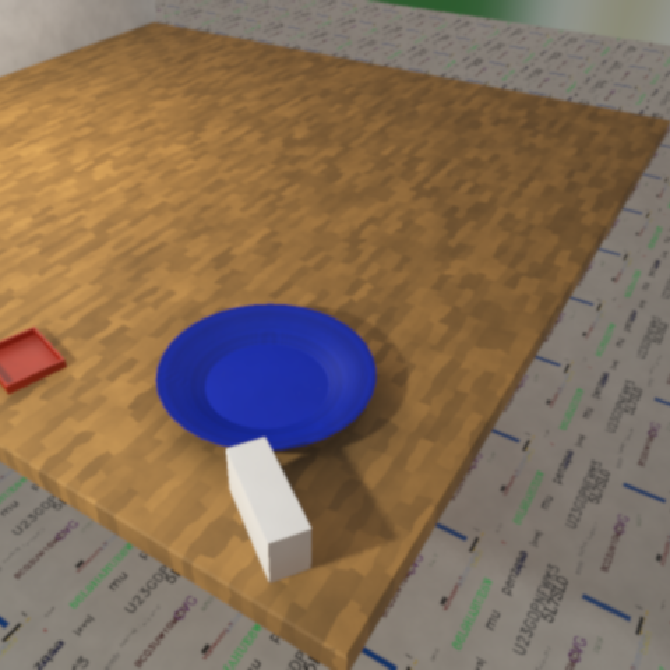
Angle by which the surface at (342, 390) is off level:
24 deg
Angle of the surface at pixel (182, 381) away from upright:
63 deg
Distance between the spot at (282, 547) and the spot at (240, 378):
22.3 centimetres
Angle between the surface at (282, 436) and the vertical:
65 deg
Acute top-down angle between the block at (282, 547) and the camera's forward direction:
26 deg
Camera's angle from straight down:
51 deg
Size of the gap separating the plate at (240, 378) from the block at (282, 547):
0.8 centimetres
